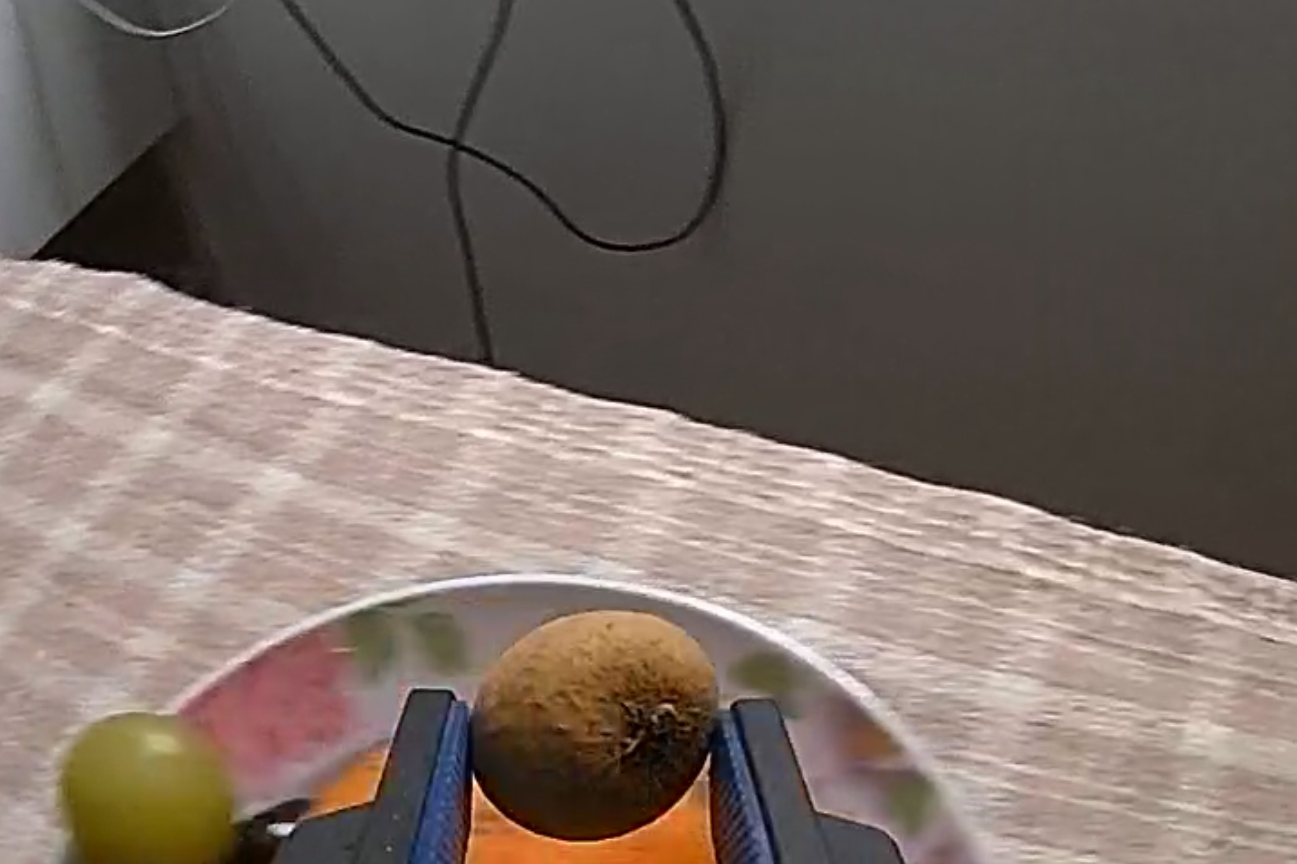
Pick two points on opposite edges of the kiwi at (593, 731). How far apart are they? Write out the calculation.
Actual size: about 2.6 cm
Edges: (593, 613), (593, 839)
Size in pixels = 839 - 613 = 226 px
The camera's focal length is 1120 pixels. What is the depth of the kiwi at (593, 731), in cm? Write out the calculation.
Depth = focal length * actual size / size in pixels = 1120 * 2.6 / 226 = 12.9 cm
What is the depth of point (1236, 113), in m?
0.417
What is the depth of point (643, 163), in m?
0.580
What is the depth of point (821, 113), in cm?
51.9
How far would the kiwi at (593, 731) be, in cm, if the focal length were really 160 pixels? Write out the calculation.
Depth = focal length * actual size / size in pixels = 160 * 2.6 / 226 = 1.8 cm
